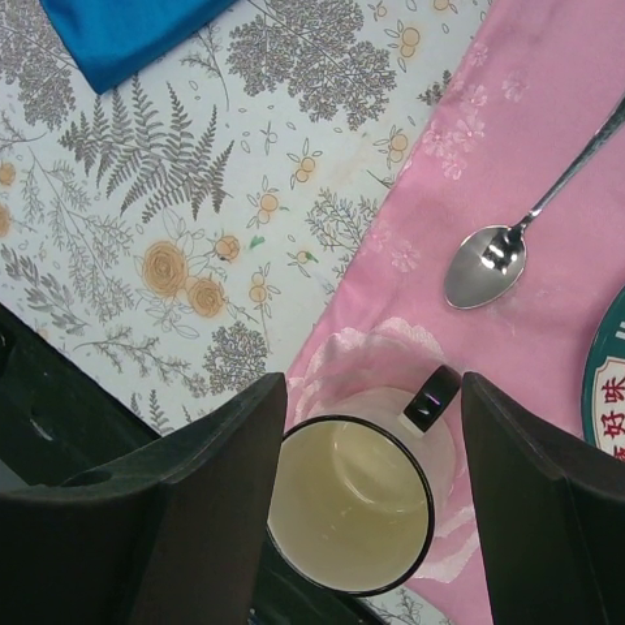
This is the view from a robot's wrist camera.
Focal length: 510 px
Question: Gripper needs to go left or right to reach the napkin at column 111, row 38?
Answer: Left.

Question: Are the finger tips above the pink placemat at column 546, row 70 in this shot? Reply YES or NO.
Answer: NO.

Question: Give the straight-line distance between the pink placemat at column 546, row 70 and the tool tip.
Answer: 8.3 inches.

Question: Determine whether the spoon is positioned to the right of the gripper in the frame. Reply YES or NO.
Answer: YES.

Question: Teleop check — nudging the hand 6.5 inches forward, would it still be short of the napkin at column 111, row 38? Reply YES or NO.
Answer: YES.

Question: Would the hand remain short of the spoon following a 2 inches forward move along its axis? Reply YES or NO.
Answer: YES.

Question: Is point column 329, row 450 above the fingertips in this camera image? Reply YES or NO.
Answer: NO.

